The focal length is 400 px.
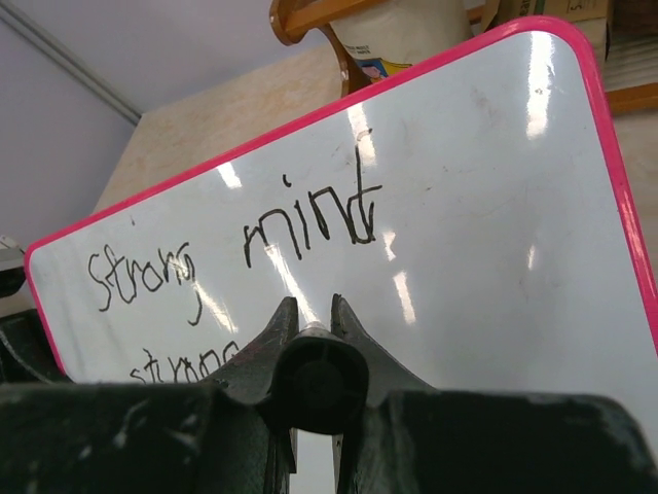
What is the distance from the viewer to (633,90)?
32.4 cm

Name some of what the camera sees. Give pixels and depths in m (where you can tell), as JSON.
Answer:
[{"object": "black pen", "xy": [321, 383]}, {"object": "writing", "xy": [308, 221], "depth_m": 0.225}]

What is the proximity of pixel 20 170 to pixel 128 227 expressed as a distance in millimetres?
672

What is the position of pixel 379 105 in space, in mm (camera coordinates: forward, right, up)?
(197, 25, 71)

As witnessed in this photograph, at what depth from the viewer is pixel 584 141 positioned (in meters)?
0.17

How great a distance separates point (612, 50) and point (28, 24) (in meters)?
0.96

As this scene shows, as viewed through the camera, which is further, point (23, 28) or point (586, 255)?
point (23, 28)

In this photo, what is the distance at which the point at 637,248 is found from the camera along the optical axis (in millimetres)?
164

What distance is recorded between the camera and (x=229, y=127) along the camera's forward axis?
0.68 meters

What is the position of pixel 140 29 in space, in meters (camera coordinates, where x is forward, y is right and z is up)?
(0.727, -0.344, 0.403)

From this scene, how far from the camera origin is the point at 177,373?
0.959 feet

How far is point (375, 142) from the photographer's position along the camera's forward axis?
0.662 ft

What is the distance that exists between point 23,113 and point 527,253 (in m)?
0.94

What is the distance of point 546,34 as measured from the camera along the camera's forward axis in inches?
6.52

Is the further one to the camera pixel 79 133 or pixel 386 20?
pixel 79 133

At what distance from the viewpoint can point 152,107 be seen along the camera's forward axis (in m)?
0.92

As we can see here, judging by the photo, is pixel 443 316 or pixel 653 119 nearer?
pixel 443 316

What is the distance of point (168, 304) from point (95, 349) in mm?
97
